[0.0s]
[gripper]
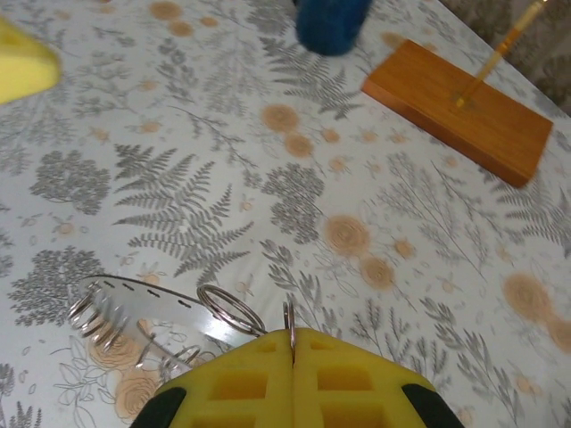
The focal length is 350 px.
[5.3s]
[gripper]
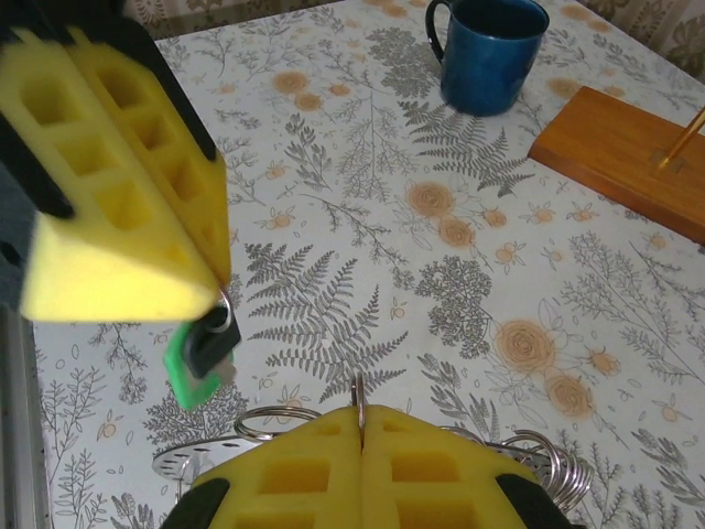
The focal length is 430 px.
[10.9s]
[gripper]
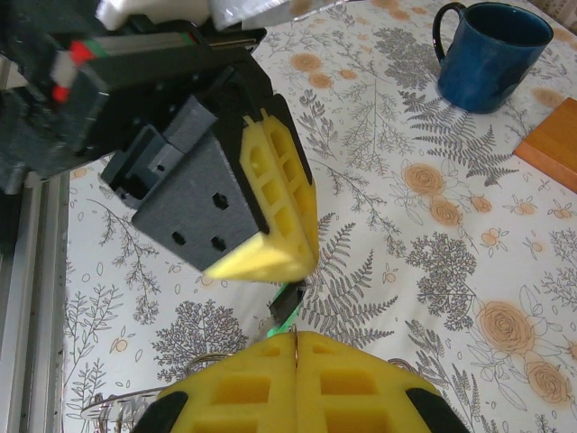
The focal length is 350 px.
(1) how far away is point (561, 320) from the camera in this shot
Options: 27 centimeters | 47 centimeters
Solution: 27 centimeters
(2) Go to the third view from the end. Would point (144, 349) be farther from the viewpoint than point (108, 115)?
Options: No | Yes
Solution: No
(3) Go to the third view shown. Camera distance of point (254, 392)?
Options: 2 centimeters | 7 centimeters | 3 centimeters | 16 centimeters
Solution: 7 centimeters
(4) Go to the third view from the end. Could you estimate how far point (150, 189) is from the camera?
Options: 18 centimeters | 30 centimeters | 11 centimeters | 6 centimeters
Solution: 30 centimeters
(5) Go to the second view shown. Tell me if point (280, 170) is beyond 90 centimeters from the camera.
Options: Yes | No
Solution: No
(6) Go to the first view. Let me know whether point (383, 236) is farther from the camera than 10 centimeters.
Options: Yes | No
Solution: Yes
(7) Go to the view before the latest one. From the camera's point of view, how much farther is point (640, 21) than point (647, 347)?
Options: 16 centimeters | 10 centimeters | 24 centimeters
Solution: 24 centimeters
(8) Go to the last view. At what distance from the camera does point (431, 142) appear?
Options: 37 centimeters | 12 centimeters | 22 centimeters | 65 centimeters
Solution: 37 centimeters
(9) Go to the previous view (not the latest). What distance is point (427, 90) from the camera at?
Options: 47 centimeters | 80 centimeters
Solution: 47 centimeters
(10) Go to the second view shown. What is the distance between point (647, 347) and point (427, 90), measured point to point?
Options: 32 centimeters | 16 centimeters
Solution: 32 centimeters
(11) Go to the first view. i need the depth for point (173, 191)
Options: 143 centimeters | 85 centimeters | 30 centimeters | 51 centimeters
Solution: 30 centimeters
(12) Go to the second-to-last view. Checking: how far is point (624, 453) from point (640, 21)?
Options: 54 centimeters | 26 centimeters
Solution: 54 centimeters
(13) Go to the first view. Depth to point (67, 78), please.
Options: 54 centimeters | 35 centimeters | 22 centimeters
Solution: 35 centimeters
